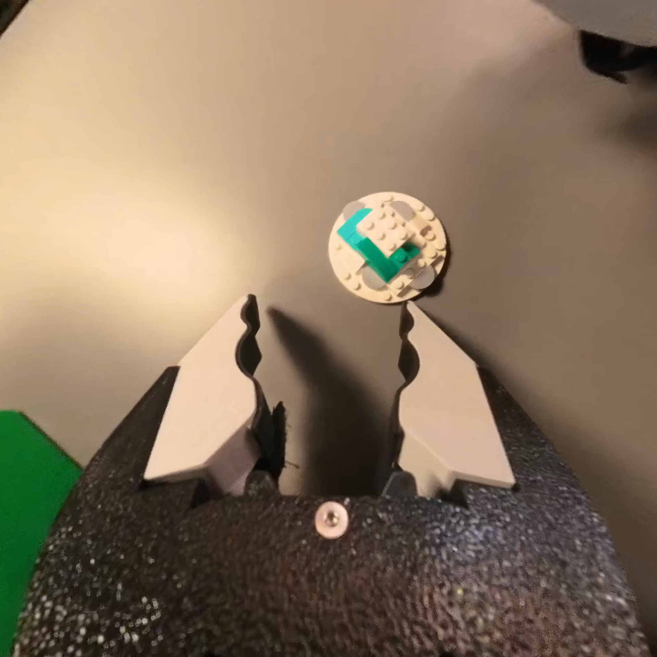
- Who is nearer to the camera, the spot at <97, 174> or the round cream lego plate at <388, 248>?
= round cream lego plate at <388, 248>
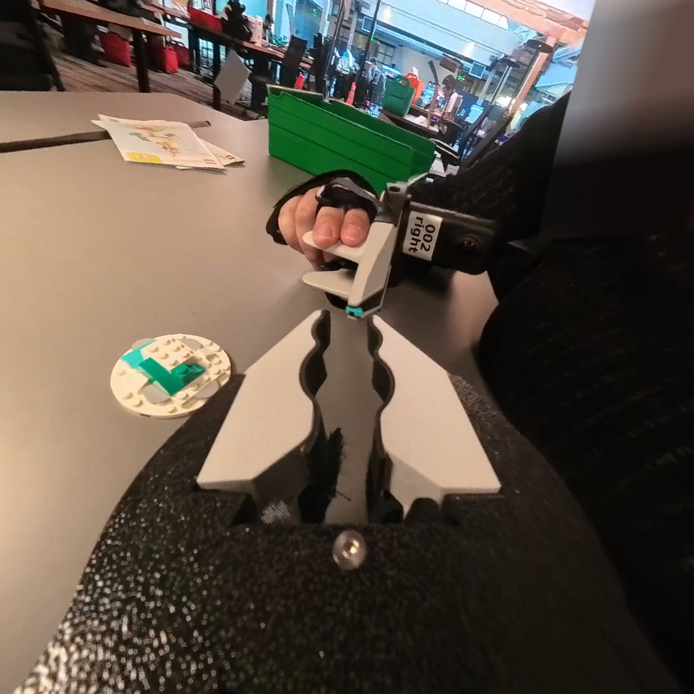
- Who is nearer to the camera, the spot at <540, 461> or the grey table at <150, 244>?
= spot at <540, 461>
